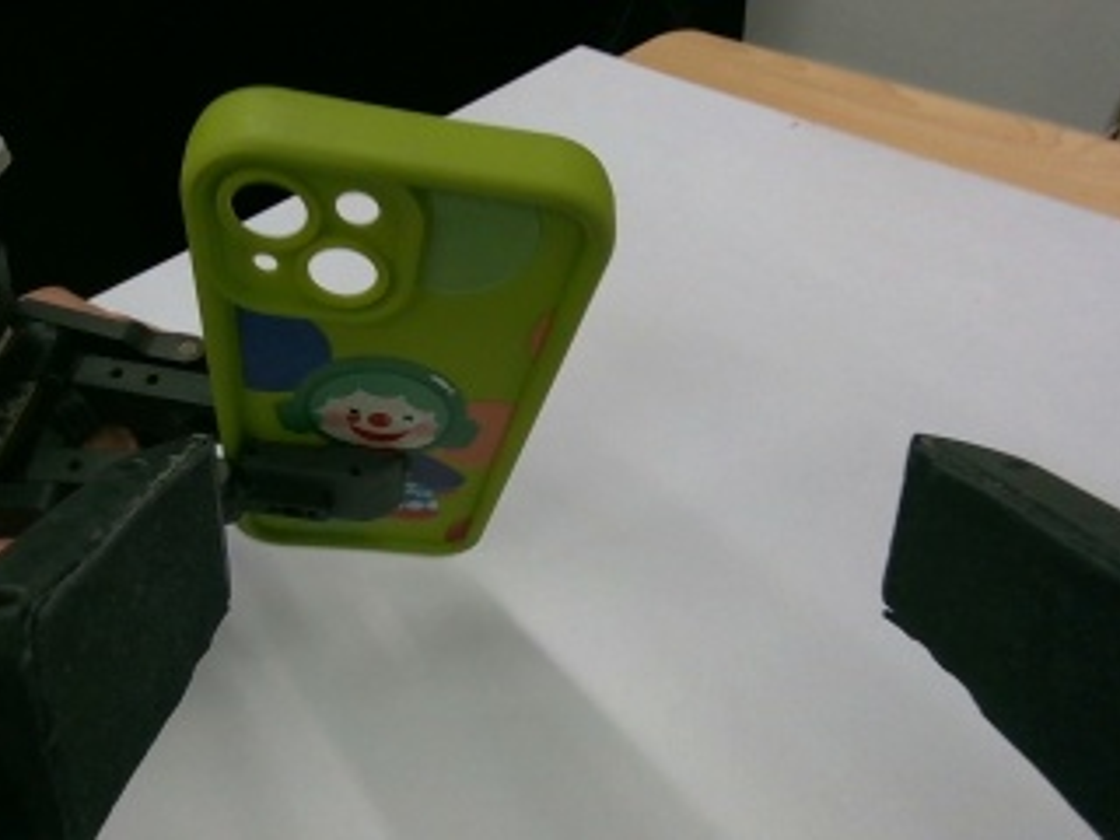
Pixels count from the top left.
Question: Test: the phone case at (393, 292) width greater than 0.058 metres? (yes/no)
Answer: yes

